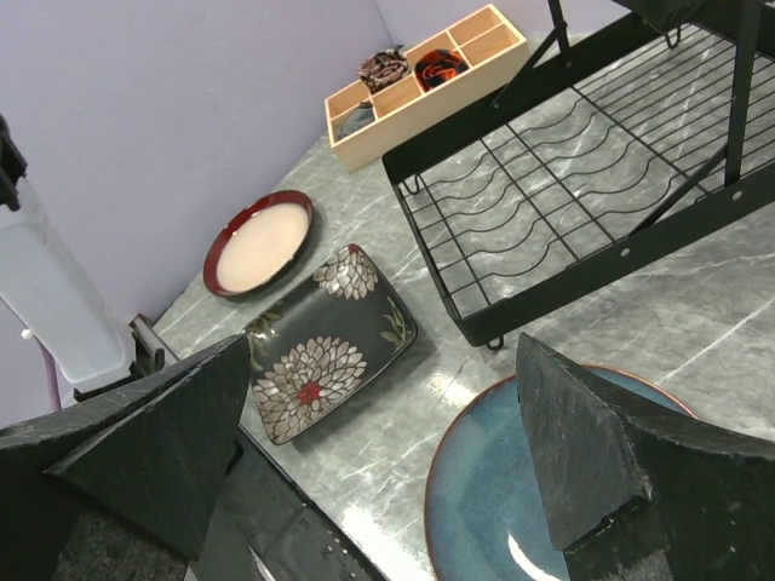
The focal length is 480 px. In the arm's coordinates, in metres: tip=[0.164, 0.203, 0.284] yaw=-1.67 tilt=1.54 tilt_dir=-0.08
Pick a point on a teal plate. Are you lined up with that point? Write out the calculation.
Teal plate: pixel (509, 496)
Where the gripper would land if lowered vertically: (565, 524)
Error right in the picture ≈ -0.036 m
Error up in the picture ≈ 0.022 m
Picture right, in the arm's axes = (cos(yaw), sin(yaw)) = (cos(-1.67), sin(-1.67)) = (-0.099, -0.995)
Picture up, in the arm's axes = (-sin(yaw), cos(yaw)) = (0.995, -0.099)
Move = error right × picture right + error up × picture up = -0.036 × (-0.099, -0.995) + 0.022 × (0.995, -0.099) = (0.025, 0.034) m
New position = tip + move = (0.164, 0.203) + (0.025, 0.034) = (0.189, 0.237) m
Distance to move = √(0.025² + 0.034²) = 0.042 m
Lined up (within 0.02 m)? 0.042 ≥ 0.02, so no
